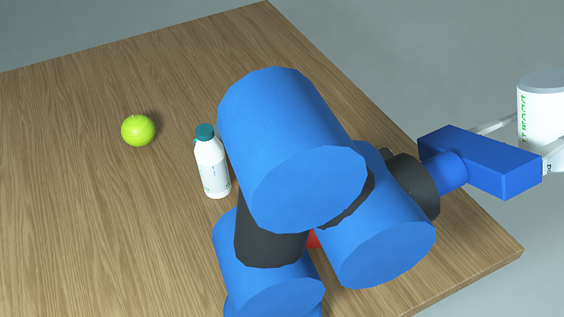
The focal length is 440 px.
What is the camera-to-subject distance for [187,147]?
2.969 ft

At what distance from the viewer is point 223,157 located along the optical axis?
29.65 inches

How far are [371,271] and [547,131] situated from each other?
27.1 centimetres

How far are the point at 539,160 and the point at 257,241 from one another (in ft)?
0.972

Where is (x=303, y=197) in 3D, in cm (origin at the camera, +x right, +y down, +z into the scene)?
(1.8, 3.3, 37.4)

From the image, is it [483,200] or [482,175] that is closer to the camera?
[482,175]

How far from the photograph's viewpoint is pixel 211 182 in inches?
30.53

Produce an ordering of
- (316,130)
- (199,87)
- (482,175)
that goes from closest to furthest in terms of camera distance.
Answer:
(316,130), (482,175), (199,87)

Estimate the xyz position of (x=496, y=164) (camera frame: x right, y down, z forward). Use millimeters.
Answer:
(220, 6, 457)

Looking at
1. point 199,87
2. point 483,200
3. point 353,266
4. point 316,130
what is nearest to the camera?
point 316,130

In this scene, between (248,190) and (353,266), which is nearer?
(248,190)

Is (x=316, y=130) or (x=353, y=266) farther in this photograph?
(x=353, y=266)

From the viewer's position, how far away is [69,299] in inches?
26.90

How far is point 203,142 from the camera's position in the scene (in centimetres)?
72.2

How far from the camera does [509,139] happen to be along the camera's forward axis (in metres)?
2.193

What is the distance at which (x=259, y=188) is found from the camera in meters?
0.347

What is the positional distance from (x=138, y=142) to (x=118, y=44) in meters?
0.448

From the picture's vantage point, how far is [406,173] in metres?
0.449

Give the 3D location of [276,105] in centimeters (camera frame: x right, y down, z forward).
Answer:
(-0.4, -4.5, 37.4)

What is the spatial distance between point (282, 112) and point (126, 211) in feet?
1.737

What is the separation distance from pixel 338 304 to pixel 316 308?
54mm

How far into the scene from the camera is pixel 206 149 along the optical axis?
72.6cm

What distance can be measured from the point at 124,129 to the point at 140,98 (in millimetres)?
174
